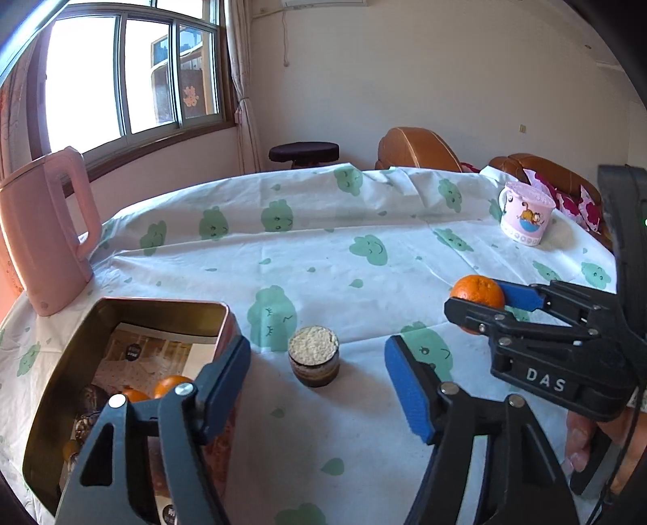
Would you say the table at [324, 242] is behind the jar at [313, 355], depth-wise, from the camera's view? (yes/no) yes
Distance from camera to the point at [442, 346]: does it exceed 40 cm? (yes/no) no
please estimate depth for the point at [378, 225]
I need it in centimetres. 34.0 cm
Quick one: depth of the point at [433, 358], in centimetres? 16.9 cm
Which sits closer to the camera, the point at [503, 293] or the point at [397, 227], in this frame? the point at [503, 293]
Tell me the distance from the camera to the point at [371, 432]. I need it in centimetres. 13.0 cm
